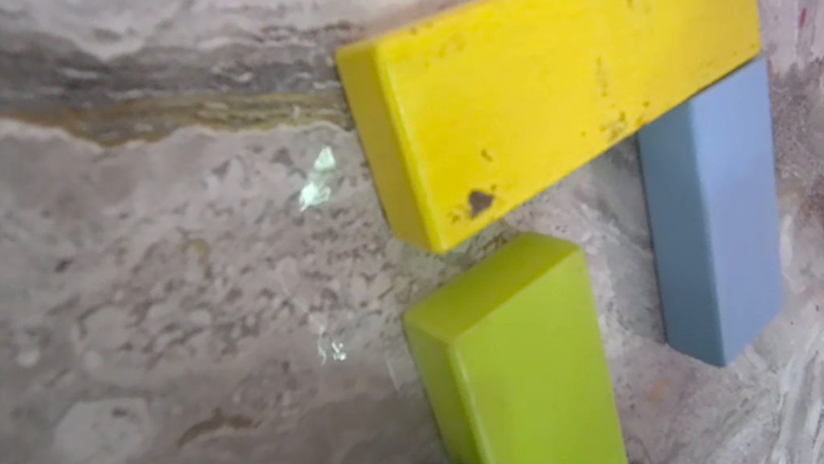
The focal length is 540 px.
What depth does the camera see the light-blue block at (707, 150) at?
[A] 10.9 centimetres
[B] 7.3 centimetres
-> A
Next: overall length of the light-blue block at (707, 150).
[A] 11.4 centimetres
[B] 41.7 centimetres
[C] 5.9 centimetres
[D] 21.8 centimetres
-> C
